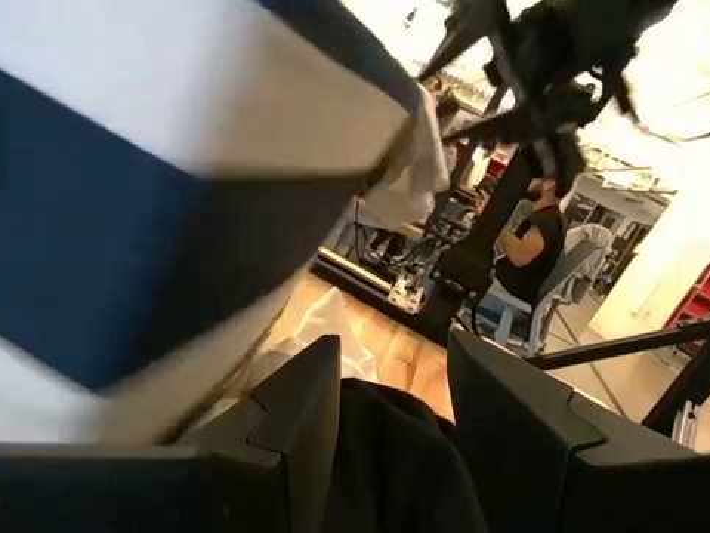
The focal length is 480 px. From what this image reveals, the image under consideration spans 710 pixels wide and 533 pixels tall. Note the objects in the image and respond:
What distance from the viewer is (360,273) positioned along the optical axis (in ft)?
2.896

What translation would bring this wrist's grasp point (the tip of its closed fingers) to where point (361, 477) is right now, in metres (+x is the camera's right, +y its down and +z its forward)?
(-0.005, 0.069, 0.093)

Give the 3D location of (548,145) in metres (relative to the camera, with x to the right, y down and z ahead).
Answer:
(0.137, -0.086, 0.343)

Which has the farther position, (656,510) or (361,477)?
(361,477)

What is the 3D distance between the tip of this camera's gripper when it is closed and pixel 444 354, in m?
0.668

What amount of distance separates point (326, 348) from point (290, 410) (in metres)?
0.027

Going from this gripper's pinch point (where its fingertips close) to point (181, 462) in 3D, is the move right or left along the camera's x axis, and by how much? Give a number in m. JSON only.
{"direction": "left", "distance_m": 0.020}

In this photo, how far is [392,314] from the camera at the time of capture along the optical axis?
79.9 cm

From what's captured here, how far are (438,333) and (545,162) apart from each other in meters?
0.474

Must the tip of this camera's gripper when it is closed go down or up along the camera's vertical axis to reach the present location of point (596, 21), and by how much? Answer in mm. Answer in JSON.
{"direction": "up", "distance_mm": 168}

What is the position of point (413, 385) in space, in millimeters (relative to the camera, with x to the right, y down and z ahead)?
(73, 149, 601)

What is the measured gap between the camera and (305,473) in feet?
0.217

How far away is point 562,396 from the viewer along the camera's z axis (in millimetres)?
72

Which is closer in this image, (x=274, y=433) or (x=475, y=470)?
(x=274, y=433)

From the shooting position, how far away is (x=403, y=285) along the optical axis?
2.944ft

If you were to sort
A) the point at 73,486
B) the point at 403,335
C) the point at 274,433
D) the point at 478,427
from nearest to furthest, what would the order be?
the point at 73,486
the point at 274,433
the point at 478,427
the point at 403,335

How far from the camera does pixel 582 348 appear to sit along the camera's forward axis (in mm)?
758

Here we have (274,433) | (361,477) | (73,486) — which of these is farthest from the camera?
(361,477)

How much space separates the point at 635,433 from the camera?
61 mm

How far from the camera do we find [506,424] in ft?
0.242

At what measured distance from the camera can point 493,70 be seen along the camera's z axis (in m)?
0.340

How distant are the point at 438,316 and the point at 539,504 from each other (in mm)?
733

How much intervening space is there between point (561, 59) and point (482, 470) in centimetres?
30.8

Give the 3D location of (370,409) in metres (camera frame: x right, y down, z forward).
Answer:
(0.008, 0.072, 0.241)

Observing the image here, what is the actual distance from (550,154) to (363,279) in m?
0.543

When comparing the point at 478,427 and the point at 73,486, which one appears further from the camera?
the point at 478,427

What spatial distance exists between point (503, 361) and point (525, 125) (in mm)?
294
